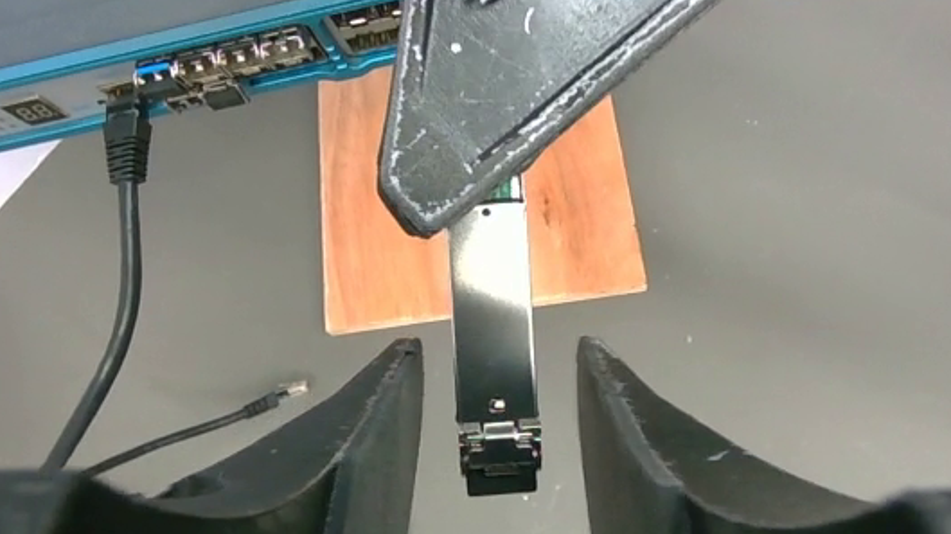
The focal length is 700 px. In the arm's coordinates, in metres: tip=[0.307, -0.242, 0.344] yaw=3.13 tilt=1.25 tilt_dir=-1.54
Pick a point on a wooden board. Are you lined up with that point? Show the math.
Wooden board: at (385, 277)
Where the gripper would land if lowered straight down: (497, 355)
Error right in the image ~ -0.125 m
Error up in the image ~ 0.137 m
Image right, in the arm's axes = (cos(yaw), sin(yaw)) = (cos(3.13), sin(3.13)) = (-1.000, 0.012)
Image up, in the arm's axes = (-sin(yaw), cos(yaw)) = (-0.012, -1.000)
Move = error right * image right + error up * image up = -0.125 * (-1.000, 0.012) + 0.137 * (-0.012, -1.000) = (0.123, -0.139) m
Goal = tip + move = (0.307, -0.242) + (0.123, -0.139) = (0.430, -0.381) m
Distance to move = sqrt(0.123**2 + (-0.139)**2) = 0.186 m
Lined up (within 0.02 m)? 0.186 >= 0.02, so no
